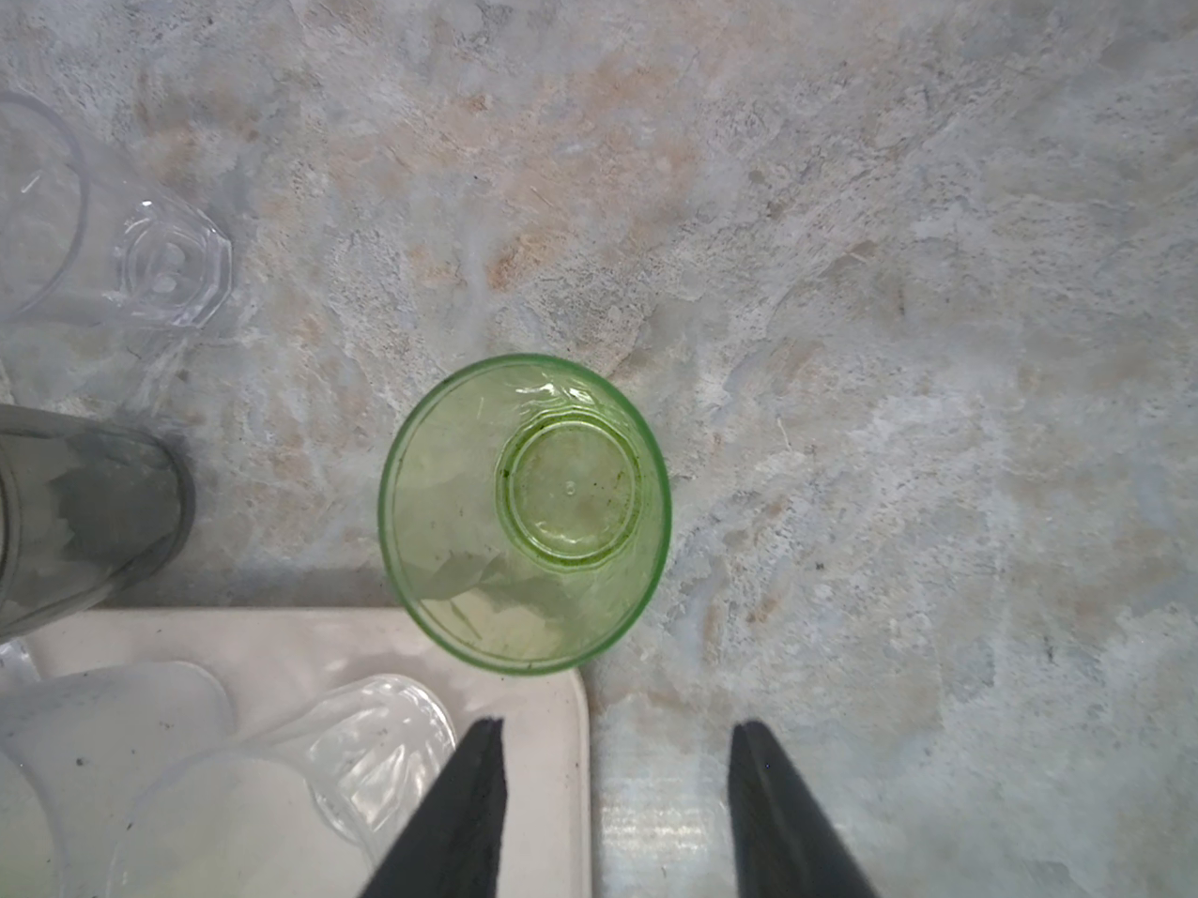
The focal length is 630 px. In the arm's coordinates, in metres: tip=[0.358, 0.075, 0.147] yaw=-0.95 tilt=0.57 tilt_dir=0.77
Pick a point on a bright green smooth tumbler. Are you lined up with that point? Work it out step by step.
Bright green smooth tumbler: pixel (525, 500)
Where the gripper would land: (636, 645)
Error right in the picture ≈ -0.046 m
Error up in the picture ≈ 0.028 m
Picture right, in the arm's axes = (cos(yaw), sin(yaw)) = (cos(-0.95), sin(-0.95)) = (0.582, -0.813)
Picture up, in the arm's axes = (-sin(yaw), cos(yaw)) = (0.813, 0.582)
Move = error right × picture right + error up × picture up = -0.046 × (0.582, -0.813) + 0.028 × (0.813, 0.582) = (-0.004, 0.054) m
Target = tip + move = (0.358, 0.075) + (-0.004, 0.054) = (0.354, 0.129) m
Distance to move = √((-0.004)² + 0.054²) = 0.054 m
Lined up (within 0.02 m)? 0.054 ≥ 0.02, so no
